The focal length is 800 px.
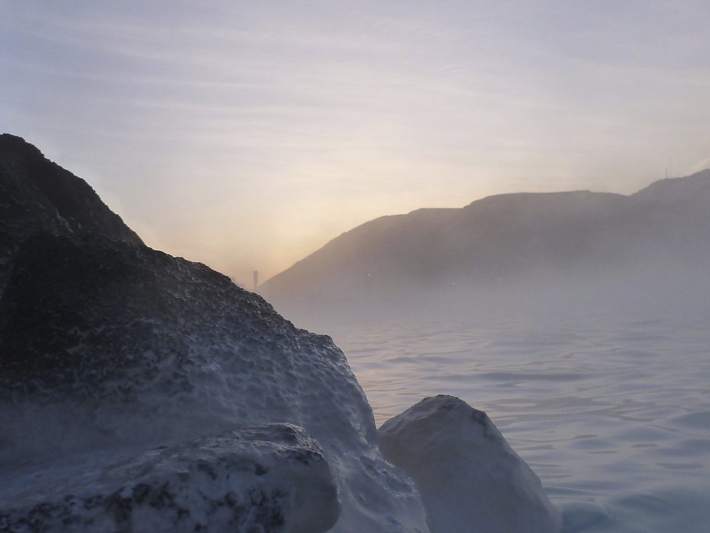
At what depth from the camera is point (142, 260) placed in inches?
108

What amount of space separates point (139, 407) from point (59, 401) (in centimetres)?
24

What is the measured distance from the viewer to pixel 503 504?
3.00 metres

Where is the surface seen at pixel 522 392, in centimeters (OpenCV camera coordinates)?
(146, 110, 700)

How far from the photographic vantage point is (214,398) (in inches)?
95.9

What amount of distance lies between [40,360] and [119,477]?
2.08 feet

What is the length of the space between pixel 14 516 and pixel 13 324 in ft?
2.66

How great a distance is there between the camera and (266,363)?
8.99 feet

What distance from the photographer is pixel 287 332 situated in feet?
9.81

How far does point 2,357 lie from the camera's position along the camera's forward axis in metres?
2.34

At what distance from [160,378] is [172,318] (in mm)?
256

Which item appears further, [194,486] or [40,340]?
[40,340]

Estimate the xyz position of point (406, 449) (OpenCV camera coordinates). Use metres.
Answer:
(0.21, 0.74, 3.20)

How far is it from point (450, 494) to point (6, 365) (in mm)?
1641

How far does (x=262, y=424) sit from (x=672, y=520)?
1.99m

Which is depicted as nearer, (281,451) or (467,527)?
(281,451)

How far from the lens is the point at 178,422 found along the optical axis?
91.5 inches

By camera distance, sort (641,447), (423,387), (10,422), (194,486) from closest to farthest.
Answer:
(194,486) → (10,422) → (641,447) → (423,387)

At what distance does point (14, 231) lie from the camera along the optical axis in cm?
288

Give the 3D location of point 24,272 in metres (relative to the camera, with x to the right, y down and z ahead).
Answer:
(-1.06, 0.02, 2.52)

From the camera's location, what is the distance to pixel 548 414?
5938 mm

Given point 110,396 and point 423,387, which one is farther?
point 423,387

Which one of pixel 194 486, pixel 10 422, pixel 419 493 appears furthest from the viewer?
pixel 419 493
